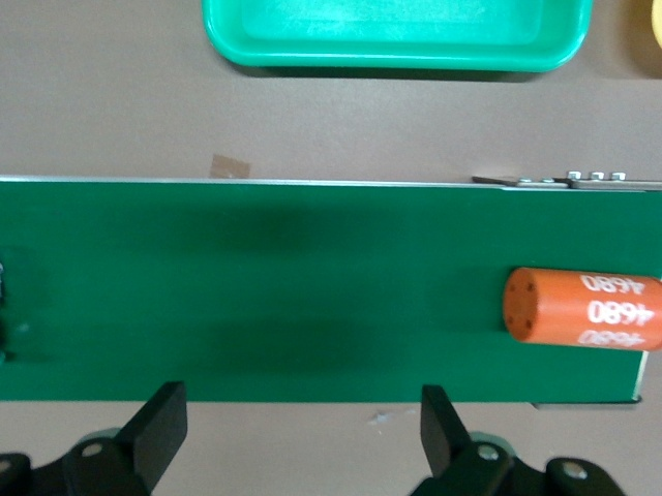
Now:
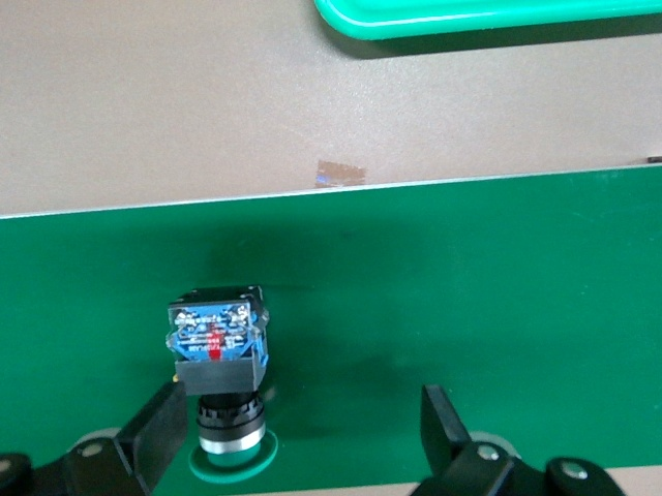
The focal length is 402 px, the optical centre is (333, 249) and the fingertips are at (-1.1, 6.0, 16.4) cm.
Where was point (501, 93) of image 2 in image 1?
[360, 115]
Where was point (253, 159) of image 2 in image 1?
[161, 148]
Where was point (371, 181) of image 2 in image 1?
[255, 175]
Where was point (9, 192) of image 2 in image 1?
out of view
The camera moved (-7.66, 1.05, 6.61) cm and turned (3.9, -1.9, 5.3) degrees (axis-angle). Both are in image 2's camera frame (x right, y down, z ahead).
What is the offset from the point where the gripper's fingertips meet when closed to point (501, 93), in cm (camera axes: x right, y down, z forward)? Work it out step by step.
In image 1: (360, 115)
Lens distortion: small
Without the rotation = (360, 115) rotated by (-3.9, 1.9, -5.3) degrees = (362, 142)
Disparity in x = 362 − 501 = -139 px
Pixels from centre = 362 − 333 = 29 px
Depth = (focal length × move right − pixels from centre × move ahead) / disparity = (402 × (-7.66) − 29 × 6.61) / (-139) = (-3079.32 − 191.69) / (-139) = -3271.01 / (-139) = 23.5 cm
Right of the camera ≈ 9.9 cm
Down from the camera ≈ -9.3 cm
From the fingertips = (right, down, depth) − fingertips = (9.9, -9.3, 23.5) − (-1.1, 6.0, 16.4) = (11.0, -15.3, 7.1) cm
Between the fingers? no
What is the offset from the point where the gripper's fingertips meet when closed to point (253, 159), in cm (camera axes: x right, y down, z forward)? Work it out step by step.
In image 1: (161, 148)
Lens distortion: small
Without the rotation = (161, 148) rotated by (-3.9, 1.9, -5.3) degrees = (172, 193)
Disparity in x = 172 − 253 = -81 px
Pixels from centre = 172 − 333 = -161 px
Depth = (focal length × move right − pixels from centre × move ahead) / disparity = (402 × (-7.66) − (-161) × 6.61) / (-81) = (-3079.32 − (-1064.21)) / (-81) = -2015.11 / (-81) = 24.9 cm
Right of the camera = (x − centre x) × depth / focal length = (253 − 333) × 24.9 / 402 = -5.0 cm
Down from the camera = (y − centre y) × depth / focal length = (159 − 249) × 24.9 / 402 = -5.6 cm
From the fingertips = (right, down, depth) − fingertips = (-5.0, -5.6, 24.9) − (-1.1, 6.0, 16.4) = (-3.9, -11.6, 8.5) cm
Between the fingers? no
